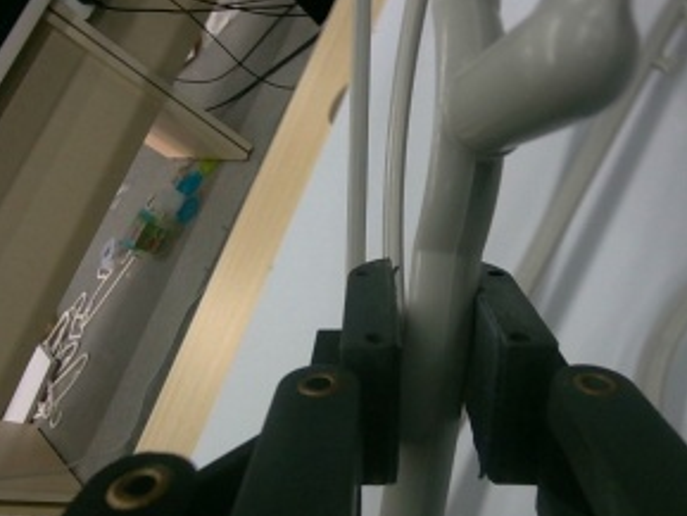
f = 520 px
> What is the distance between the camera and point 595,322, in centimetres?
21.1
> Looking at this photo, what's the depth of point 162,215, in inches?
77.3
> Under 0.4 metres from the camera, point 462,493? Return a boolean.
True
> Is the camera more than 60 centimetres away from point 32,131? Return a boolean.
True
